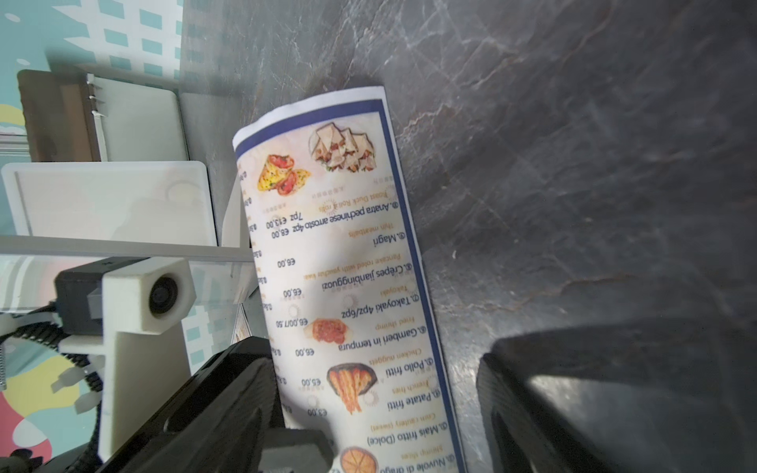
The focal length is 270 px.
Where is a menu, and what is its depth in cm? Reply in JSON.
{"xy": [361, 377], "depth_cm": 11.0}
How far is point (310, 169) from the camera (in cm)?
11.2
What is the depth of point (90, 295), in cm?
12.8
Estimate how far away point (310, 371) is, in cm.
11.3
